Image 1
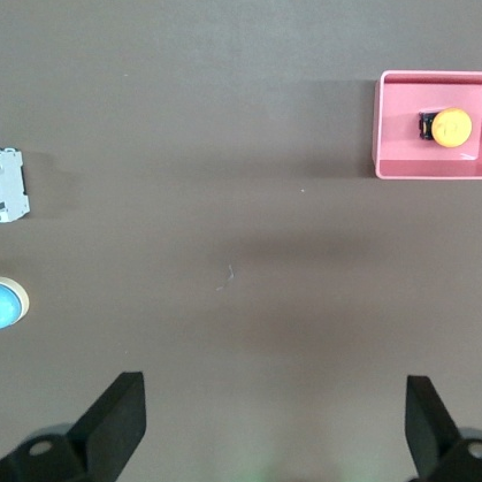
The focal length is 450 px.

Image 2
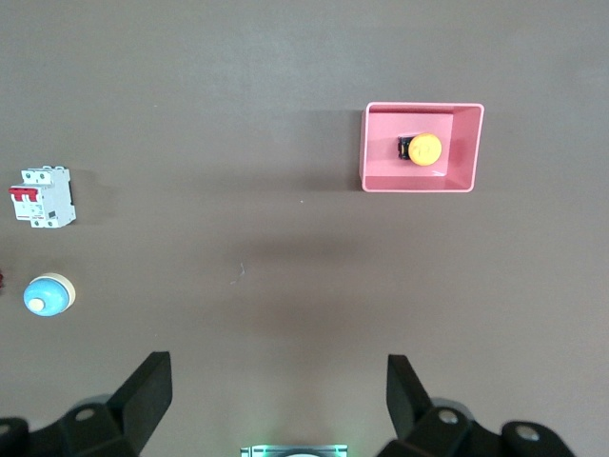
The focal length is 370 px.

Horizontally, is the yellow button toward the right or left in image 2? right
